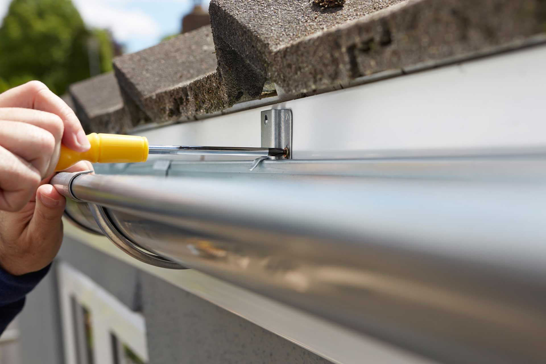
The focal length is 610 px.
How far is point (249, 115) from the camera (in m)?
0.560
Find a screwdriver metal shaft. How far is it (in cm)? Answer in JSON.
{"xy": [214, 150], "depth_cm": 47.7}
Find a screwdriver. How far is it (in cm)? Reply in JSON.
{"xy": [142, 150], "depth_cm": 43.3}
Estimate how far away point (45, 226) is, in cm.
58.8
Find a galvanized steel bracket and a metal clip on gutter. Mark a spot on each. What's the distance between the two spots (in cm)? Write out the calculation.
Galvanized steel bracket: pixel (275, 133), depth ≈ 50.0 cm
Metal clip on gutter: pixel (107, 224), depth ≈ 48.2 cm
Gap in the image plane ≈ 15.3 cm
Depth gap = 50.0 - 48.2 = 1.8 cm
Total distance = √(gap in the image plane² + depth gap²) = √(15.3² + 1.8²) = 15.4 cm
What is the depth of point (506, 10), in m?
0.312
